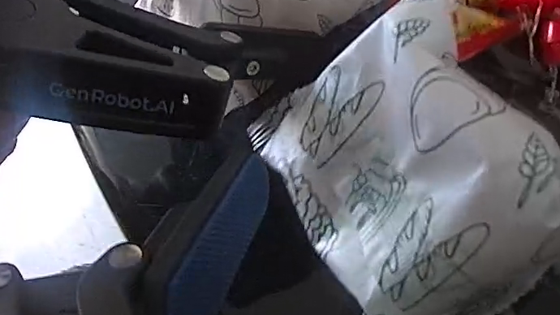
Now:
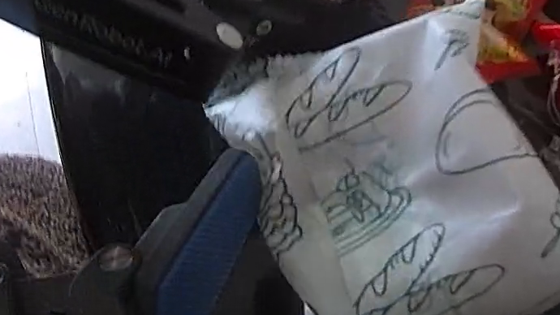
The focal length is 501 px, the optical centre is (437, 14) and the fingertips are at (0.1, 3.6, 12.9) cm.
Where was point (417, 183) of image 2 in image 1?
[406, 167]
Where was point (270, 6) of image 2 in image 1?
[252, 47]
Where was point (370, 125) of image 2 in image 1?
[362, 128]
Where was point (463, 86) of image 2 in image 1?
[418, 69]
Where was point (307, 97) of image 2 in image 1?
[311, 121]
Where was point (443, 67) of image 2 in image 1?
[400, 58]
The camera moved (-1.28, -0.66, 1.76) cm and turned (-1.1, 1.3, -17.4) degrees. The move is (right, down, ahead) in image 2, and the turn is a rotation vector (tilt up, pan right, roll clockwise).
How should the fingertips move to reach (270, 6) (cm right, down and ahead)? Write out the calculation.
Match in image 1: (252, 47)
Lens distortion: too large to triangulate
Estimated depth ≈ 13.7 cm
Right of the camera = (x - centre x) × depth / focal length = (270 - 437) × 13.7 / 501 = -4.6 cm
Down from the camera = (y - centre y) × depth / focal length = (6 - 14) × 13.7 / 501 = -0.2 cm
From the fingertips = (right, down, depth) - fingertips = (-4.6, -0.2, 13.7) - (0.1, 3.6, 12.9) = (-4.7, -3.8, 0.8) cm
Between the fingers? no
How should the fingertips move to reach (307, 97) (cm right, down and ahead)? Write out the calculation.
Match in image 1: (311, 121)
Lens distortion: small
With the camera's turn undone = (311, 121) rotated by (1.1, -1.3, 17.4) degrees = (274, 67)
Disparity in x = 274 - 307 = -33 px
Pixels from centre = 274 - 437 = -163 px
Depth = (focal length × move right - pixels from centre × move ahead) / disparity = (501 × (-1.28) - (-163) × 1.76) / (-33) = (-641.28 - (-286.88)) / (-33) = -354.4 / (-33) = 10.7 cm
Right of the camera = (x - centre x) × depth / focal length = (307 - 437) × 10.7 / 501 = -2.8 cm
Down from the camera = (y - centre y) × depth / focal length = (97 - 14) × 10.7 / 501 = 1.8 cm
From the fingertips = (right, down, depth) - fingertips = (-2.8, 1.8, 10.7) - (0.1, 3.6, 12.9) = (-2.9, -1.8, -2.2) cm
Between the fingers? no
